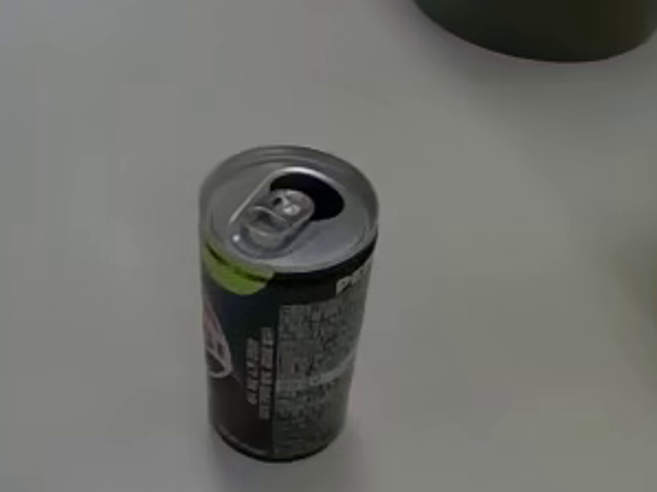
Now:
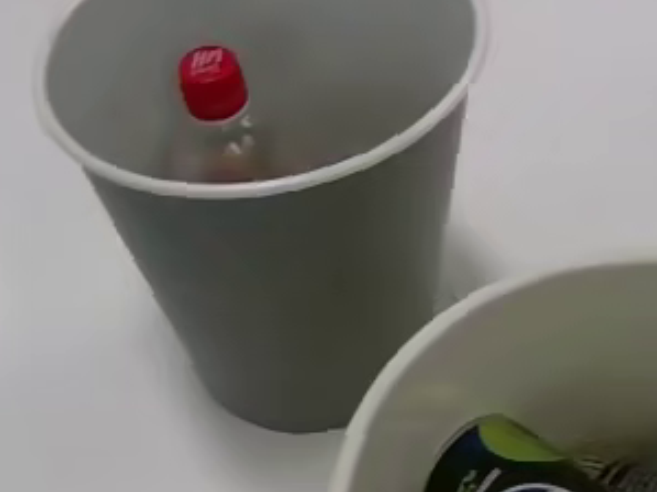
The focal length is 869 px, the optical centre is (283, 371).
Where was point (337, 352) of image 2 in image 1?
out of view
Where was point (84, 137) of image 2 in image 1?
out of view
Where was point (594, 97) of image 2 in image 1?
out of view
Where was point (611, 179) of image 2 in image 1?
out of view
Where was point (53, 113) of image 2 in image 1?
out of view
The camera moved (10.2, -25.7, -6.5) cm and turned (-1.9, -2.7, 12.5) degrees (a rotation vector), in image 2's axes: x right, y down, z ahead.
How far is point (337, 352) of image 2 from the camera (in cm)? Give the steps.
Same point in image 1: out of view, so can't triangulate
Depth by eye ≈ 45.5 cm
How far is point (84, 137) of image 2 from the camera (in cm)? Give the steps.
Same point in image 1: out of view, so can't triangulate
Depth by eye ≈ 41.5 cm
